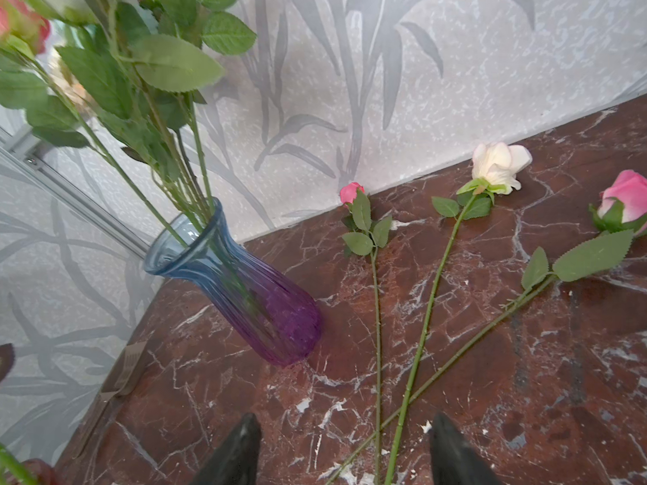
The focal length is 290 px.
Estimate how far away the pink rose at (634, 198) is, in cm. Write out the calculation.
Real span ~ 4.9 cm
Edge pixels: (625, 222), (643, 176)
Span in pixels = sqrt((643 - 625)**2 + (222 - 176)**2) = 49 px
Distance = focal length * real span / span in pixels = 290 * 4.9 / 49 = 29.0 cm
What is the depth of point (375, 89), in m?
0.488
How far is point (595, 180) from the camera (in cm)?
36.7
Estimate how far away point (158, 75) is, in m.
0.180
